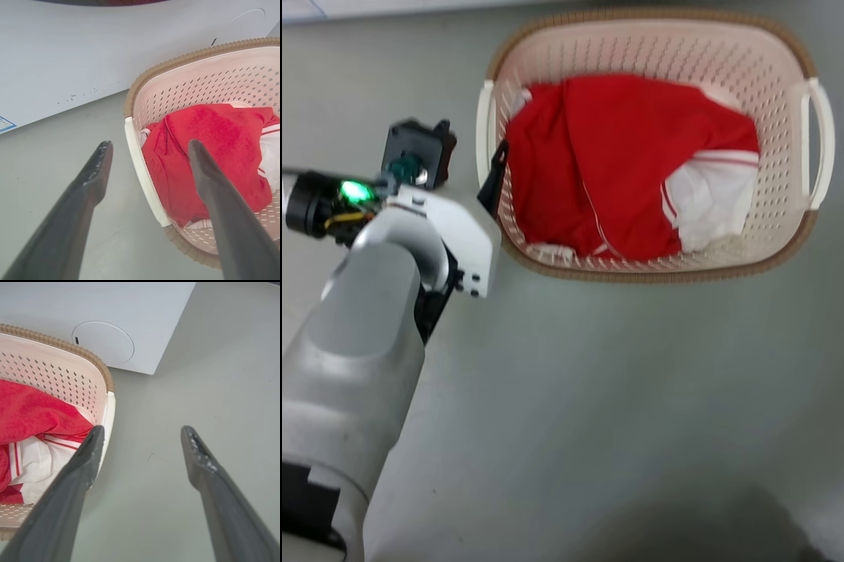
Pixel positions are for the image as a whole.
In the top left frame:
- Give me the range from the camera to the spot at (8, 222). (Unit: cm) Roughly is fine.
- Roughly 35 centimetres.
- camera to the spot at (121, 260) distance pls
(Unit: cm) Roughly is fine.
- 32 centimetres from the camera.
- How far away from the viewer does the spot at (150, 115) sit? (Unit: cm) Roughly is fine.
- Roughly 33 centimetres from the viewpoint.
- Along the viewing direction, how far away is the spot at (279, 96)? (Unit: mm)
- It's roughly 328 millimetres from the lens.
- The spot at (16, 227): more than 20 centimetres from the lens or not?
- Yes.
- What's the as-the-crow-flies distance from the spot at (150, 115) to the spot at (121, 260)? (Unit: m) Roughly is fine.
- I get 0.25 metres.
